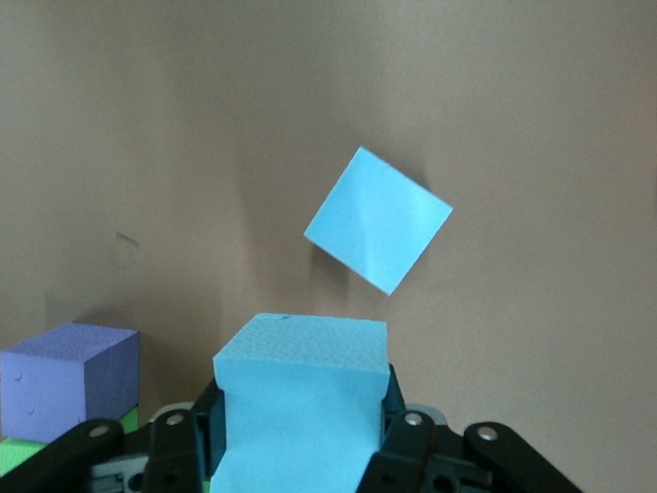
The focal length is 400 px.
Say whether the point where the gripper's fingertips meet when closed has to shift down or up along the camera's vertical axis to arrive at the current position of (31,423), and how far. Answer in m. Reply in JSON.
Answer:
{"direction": "down", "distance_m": 0.050}

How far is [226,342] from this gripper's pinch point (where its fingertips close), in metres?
0.15

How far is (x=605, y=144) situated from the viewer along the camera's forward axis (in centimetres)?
25.7

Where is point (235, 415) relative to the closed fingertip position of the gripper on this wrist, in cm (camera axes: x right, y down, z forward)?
(-2.3, -0.6, -2.9)

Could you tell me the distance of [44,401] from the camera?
10.02 inches

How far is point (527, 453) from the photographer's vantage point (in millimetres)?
99

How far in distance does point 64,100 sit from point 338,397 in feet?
0.98

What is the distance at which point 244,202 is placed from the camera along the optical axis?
11.25 inches

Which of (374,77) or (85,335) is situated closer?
(374,77)

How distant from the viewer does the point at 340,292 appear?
28.7cm

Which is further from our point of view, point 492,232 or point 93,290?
point 93,290

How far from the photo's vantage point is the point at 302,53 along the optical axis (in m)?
0.27

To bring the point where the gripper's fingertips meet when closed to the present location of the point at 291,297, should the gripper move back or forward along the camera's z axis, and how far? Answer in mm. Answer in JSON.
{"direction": "forward", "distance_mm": 127}

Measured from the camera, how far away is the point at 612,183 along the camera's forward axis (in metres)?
0.26

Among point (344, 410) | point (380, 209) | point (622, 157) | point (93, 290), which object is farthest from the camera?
point (93, 290)

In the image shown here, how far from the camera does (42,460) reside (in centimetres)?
9.6

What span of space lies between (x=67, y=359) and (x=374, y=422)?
218 mm

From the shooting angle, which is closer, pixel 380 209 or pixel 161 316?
pixel 380 209

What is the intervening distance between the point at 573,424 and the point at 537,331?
7.4 centimetres

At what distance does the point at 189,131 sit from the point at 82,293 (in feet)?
0.50

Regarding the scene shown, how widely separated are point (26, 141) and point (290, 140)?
0.660 ft

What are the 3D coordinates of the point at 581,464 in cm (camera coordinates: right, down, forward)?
(18.0, 15.4, 28.5)

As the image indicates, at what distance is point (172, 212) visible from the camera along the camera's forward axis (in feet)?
0.96

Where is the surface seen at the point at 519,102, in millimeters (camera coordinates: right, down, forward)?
(124, -98, 259)

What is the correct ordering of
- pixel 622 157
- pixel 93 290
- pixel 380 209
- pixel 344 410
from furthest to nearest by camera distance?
1. pixel 93 290
2. pixel 622 157
3. pixel 380 209
4. pixel 344 410

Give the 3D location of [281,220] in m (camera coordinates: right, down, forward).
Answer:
(-0.036, -0.022, 0.285)

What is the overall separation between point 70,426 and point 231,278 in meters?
0.14
